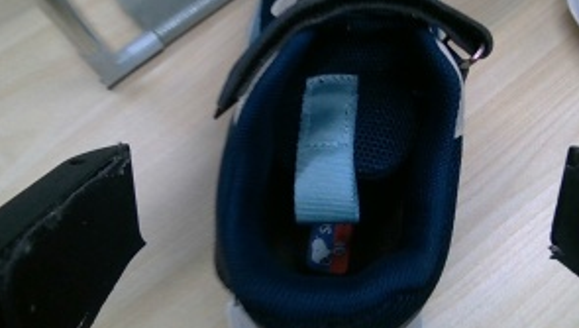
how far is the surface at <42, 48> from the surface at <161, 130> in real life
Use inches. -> About 3.4 in
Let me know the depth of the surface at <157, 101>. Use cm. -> About 21.9 cm
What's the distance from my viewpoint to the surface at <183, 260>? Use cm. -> About 19.9 cm
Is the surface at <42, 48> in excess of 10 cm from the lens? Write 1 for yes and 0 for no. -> 1
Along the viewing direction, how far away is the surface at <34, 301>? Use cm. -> About 6.4 cm
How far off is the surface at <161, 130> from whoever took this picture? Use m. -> About 0.215 m
